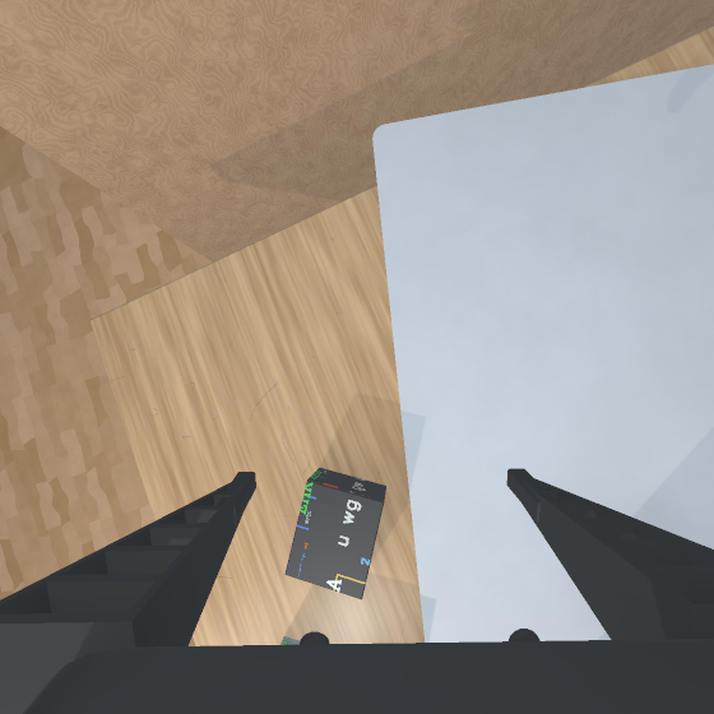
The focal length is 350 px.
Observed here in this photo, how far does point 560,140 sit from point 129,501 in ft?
4.92

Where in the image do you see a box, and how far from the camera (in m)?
(337, 532), 0.221 m

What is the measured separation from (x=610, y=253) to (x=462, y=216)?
0.10 meters

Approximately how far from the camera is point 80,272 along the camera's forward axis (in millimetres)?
1305

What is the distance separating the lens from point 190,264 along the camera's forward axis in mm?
1251

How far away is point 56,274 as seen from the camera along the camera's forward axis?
4.320 feet

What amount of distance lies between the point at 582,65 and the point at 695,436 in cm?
59.5

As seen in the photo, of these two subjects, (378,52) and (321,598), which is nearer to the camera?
(321,598)

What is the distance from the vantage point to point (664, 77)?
248mm

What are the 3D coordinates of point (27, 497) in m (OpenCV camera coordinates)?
(-1.198, 0.512, 1.264)

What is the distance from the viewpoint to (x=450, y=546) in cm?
24.3

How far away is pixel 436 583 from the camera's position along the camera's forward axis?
0.795 ft

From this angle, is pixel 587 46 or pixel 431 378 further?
pixel 587 46

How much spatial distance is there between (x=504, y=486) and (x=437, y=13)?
0.47 m

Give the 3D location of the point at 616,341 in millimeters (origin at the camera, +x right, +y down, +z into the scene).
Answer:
(178, -11, 239)

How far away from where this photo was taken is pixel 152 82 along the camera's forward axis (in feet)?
1.04

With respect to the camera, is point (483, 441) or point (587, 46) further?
point (587, 46)

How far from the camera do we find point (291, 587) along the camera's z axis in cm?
25.7
